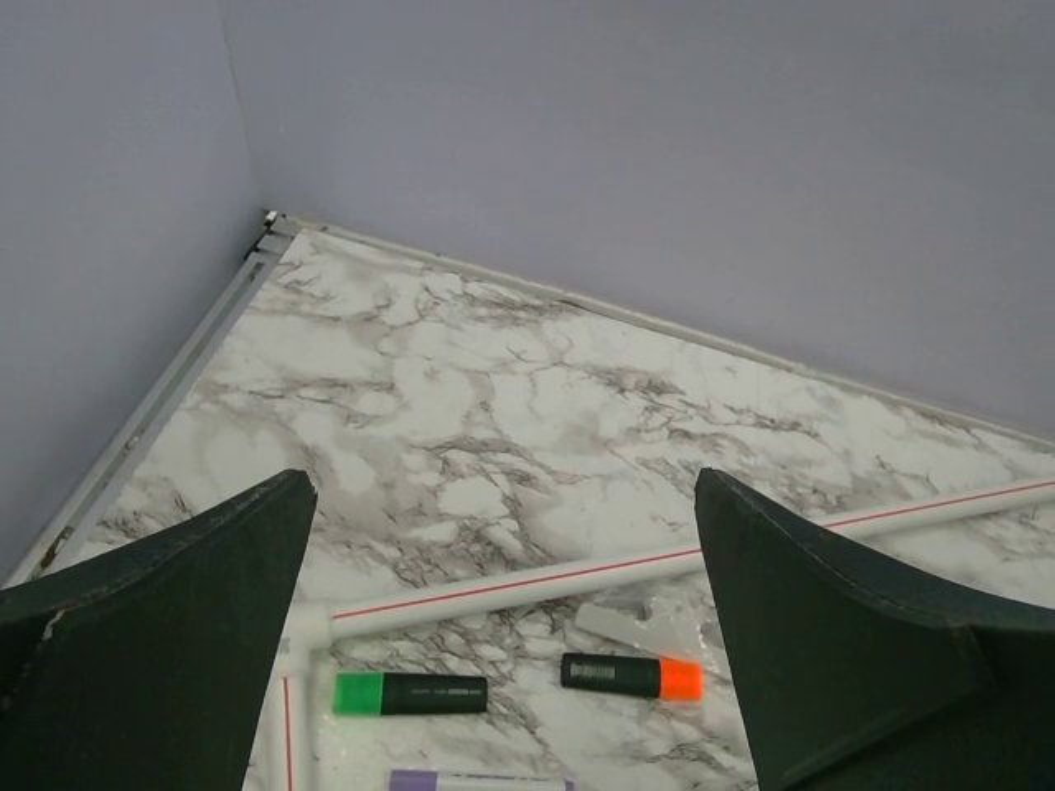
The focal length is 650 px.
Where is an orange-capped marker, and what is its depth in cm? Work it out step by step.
Location: (668, 679)
Edges: (563, 668), (702, 683)
Size in the image = √((702 - 563)² + (683 - 668)²) = 140 px
Physical size ≈ 10.5 cm
Distance = focal length × physical size / size in the image = 650 × 10.5 / 140 = 48.8 cm
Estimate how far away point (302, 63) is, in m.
0.57
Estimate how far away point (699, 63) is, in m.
0.49
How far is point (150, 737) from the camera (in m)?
0.09
